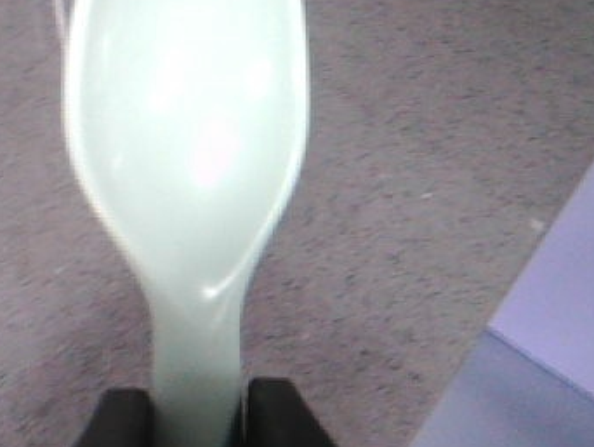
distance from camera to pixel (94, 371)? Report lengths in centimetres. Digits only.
43.0
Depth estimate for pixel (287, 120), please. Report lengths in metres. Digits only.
0.114
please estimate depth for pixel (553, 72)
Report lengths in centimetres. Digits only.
57.3
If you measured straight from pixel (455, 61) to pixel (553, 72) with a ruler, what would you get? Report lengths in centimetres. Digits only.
6.1
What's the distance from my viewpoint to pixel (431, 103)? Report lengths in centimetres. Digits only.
54.7
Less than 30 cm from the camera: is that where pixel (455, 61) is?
Nope.
